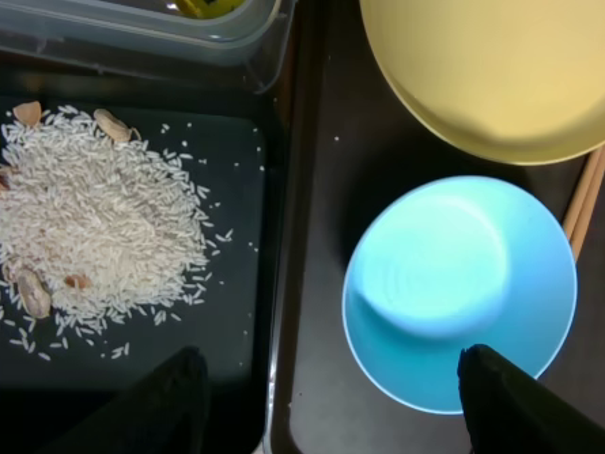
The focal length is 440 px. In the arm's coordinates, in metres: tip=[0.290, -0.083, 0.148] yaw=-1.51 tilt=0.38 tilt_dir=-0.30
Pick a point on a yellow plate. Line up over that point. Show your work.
Yellow plate: at (528, 53)
Where the gripper would land: (290, 245)
Offset right in the picture ~ 0.134 m
Offset up in the picture ~ 0.109 m
Picture right, in the arm's axes = (cos(yaw), sin(yaw)) = (cos(-1.51), sin(-1.51)) = (0.061, -0.998)
Picture up, in the arm's axes = (-sin(yaw), cos(yaw)) = (0.998, 0.061)
Move = offset right * picture right + offset up * picture up = 0.134 * (0.061, -0.998) + 0.109 * (0.998, 0.061) = (0.117, -0.127) m
New position = tip + move = (0.290, -0.083) + (0.117, -0.127) = (0.407, -0.210) m
Distance to move = sqrt(0.117**2 + (-0.127)**2) = 0.173 m
Lined up before moving (within 0.02 m)? 0.173 >= 0.02, so no
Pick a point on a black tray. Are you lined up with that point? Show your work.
Black tray: at (42, 394)
Where the gripper would land: (290, 245)
Offset right in the picture ~ -0.136 m
Offset up in the picture ~ -0.082 m
Picture right, in the arm's axes = (cos(yaw), sin(yaw)) = (cos(-1.51), sin(-1.51)) = (0.061, -0.998)
Picture up, in the arm's axes = (-sin(yaw), cos(yaw)) = (0.998, 0.061)
Move = offset right * picture right + offset up * picture up = -0.136 * (0.061, -0.998) + (-0.082) * (0.998, 0.061) = (-0.090, 0.131) m
New position = tip + move = (0.290, -0.083) + (-0.090, 0.131) = (0.200, 0.048) m
Distance to move = sqrt((-0.090)**2 + 0.131**2) = 0.159 m
Lined up (within 0.02 m)? 0.159 >= 0.02, so no
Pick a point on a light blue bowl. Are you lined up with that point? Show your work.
Light blue bowl: at (461, 272)
Where the gripper would land: (290, 245)
Offset right in the picture ~ 0.100 m
Offset up in the picture ~ -0.017 m
Picture right, in the arm's axes = (cos(yaw), sin(yaw)) = (cos(-1.51), sin(-1.51)) = (0.061, -0.998)
Picture up, in the arm's axes = (-sin(yaw), cos(yaw)) = (0.998, 0.061)
Move = offset right * picture right + offset up * picture up = 0.100 * (0.061, -0.998) + (-0.017) * (0.998, 0.061) = (-0.011, -0.101) m
New position = tip + move = (0.290, -0.083) + (-0.011, -0.101) = (0.279, -0.184) m
Distance to move = sqrt((-0.011)**2 + (-0.101)**2) = 0.102 m
Lined up (within 0.02 m)? 0.102 >= 0.02, so no
